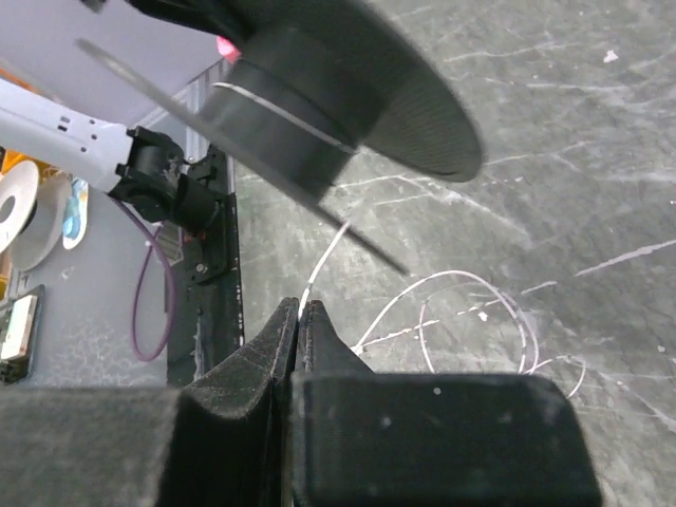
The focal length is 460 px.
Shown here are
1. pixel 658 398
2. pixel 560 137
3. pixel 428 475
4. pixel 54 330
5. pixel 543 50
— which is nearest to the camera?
pixel 428 475

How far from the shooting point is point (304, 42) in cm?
20.8

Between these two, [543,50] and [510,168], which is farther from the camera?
[543,50]

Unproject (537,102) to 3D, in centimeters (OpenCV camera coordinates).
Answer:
(18.7, -14.2, 43.5)

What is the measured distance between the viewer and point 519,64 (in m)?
0.460

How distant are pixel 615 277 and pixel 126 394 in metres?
0.389

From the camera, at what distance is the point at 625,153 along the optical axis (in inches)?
14.91

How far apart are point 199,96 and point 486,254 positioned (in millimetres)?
555

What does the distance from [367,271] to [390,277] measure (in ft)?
0.088

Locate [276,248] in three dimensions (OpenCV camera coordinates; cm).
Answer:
(-7.3, -0.6, 53.8)

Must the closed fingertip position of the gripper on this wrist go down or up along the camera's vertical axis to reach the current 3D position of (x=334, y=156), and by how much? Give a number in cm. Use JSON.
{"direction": "up", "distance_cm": 6.6}

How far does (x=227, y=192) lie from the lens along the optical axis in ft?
2.033

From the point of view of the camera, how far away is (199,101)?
73.7cm

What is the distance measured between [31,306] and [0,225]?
7.10 inches

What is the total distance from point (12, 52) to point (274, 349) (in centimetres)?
82.4

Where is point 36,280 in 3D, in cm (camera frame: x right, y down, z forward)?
(-55.2, 4.9, 81.4)

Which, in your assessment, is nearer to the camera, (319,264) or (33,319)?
(319,264)

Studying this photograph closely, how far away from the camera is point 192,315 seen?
563mm

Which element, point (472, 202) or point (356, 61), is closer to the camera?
point (356, 61)

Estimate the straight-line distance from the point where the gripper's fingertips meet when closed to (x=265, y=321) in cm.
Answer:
37.0

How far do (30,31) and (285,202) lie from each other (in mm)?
485

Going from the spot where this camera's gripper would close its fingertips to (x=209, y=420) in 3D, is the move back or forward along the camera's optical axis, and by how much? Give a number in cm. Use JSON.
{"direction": "back", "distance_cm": 10.8}

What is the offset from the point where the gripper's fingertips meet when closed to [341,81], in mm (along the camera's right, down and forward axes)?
(13, -97, 60)

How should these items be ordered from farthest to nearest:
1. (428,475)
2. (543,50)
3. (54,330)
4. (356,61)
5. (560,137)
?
(54,330), (543,50), (560,137), (356,61), (428,475)

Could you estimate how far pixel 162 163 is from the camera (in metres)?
0.518

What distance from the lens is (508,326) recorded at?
14.82 inches

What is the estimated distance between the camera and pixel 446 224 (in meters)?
0.438
